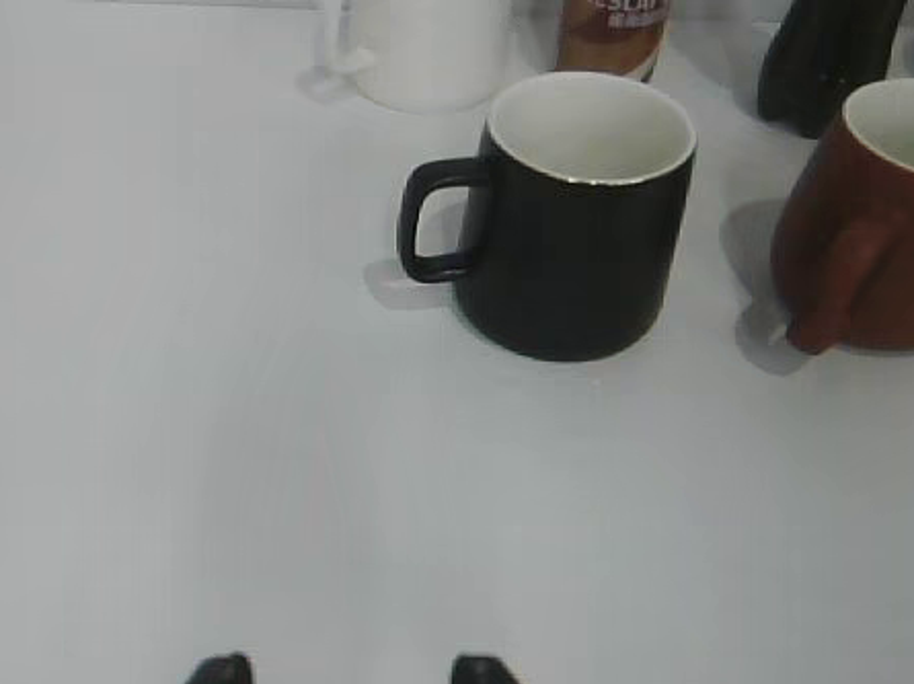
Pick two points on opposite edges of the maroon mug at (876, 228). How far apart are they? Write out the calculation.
True span ≈ 10.9 cm
Opposite edges: (876, 83), (876, 350)
Span in pixels = 350 - 83 = 267 px
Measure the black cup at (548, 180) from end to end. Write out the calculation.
True span ≈ 11.5 cm
Opposite edges: (508, 350), (575, 70)
Span in pixels = √((575 - 508)² + (350 - 70)²) = 288 px
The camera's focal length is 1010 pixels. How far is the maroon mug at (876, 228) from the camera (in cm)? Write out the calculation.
Distance = focal length × true span / span in pixels = 1010 × 10.9 / 267 = 41.2 cm
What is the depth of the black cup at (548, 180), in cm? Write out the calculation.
Distance = focal length × true span / span in pixels = 1010 × 11.5 / 288 = 40.3 cm
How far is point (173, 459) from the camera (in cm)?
38.4
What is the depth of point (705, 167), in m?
0.524
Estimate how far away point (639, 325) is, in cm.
41.1
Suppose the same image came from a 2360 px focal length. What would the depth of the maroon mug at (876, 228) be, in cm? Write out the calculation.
Distance = focal length × true span / span in pixels = 2360 × 10.9 / 267 = 96.3 cm
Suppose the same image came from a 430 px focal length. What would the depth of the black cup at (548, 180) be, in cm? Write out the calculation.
Distance = focal length × true span / span in pixels = 430 × 11.5 / 288 = 17.2 cm
